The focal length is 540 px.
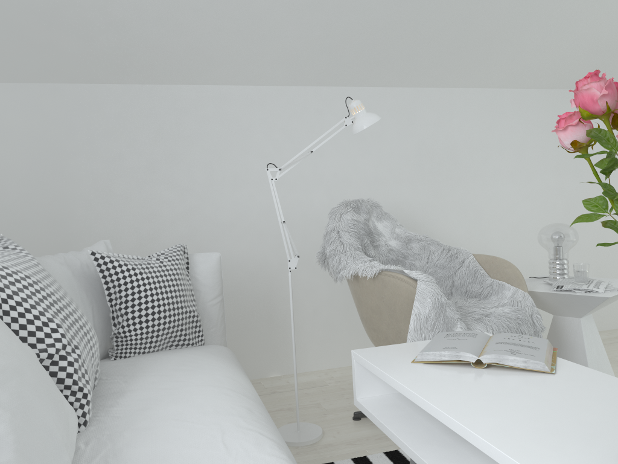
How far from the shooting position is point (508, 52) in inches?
122

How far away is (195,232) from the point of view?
2.88 metres

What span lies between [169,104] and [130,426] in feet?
6.53

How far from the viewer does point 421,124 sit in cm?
323

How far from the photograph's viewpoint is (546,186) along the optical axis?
11.4ft

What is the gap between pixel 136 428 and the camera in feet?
3.94

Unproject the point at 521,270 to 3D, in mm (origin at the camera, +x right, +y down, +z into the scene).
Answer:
(1366, 251, 3446)

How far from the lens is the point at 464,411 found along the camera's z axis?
1.05 m

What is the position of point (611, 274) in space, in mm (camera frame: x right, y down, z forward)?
(2055, 289, 3641)

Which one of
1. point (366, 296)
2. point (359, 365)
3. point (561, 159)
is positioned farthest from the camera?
point (561, 159)

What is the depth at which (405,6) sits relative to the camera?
8.77 ft

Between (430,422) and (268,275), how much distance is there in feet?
5.75

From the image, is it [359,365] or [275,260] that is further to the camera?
[275,260]

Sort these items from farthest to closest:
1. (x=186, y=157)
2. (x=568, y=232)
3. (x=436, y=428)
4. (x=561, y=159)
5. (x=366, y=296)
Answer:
(x=561, y=159) > (x=186, y=157) > (x=568, y=232) > (x=366, y=296) > (x=436, y=428)

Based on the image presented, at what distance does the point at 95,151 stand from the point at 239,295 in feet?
3.47

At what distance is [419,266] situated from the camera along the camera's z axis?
2536 millimetres

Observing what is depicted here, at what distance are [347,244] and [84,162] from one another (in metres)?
1.43

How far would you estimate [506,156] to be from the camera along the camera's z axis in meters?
3.39

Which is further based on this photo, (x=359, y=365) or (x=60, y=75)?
(x=60, y=75)

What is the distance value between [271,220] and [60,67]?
1296mm

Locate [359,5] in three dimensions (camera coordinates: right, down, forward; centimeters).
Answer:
(25, -111, 261)

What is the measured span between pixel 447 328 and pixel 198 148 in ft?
5.48

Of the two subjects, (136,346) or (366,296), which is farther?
(366,296)
